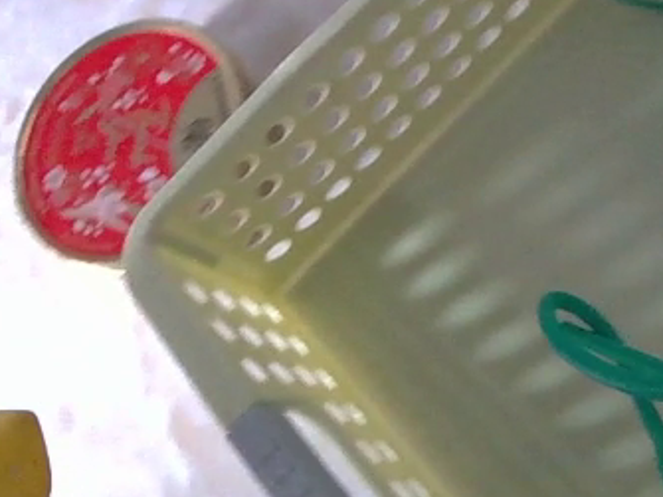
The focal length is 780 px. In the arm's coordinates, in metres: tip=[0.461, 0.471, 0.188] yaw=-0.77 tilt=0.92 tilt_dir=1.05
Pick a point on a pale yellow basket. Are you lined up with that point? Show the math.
Pale yellow basket: at (491, 137)
Going straight down, the gripper lands at: (528, 487)
Gap right in the picture ~ -0.001 m
Gap up in the picture ~ 0.116 m
Picture right, in the arm's axes = (cos(yaw), sin(yaw)) = (cos(-0.77), sin(-0.77)) = (0.718, -0.696)
Picture up, in the arm's axes = (-sin(yaw), cos(yaw)) = (0.696, 0.718)
Move = gap right * picture right + gap up * picture up = -0.001 * (0.718, -0.696) + 0.116 * (0.696, 0.718) = (0.080, 0.084) m
Target = tip + move = (0.461, 0.471) + (0.080, 0.084) = (0.541, 0.555) m
Length of the move = sqrt(0.080**2 + 0.084**2) = 0.116 m
Lined up (within 0.02 m)? 0.116 >= 0.02, so no
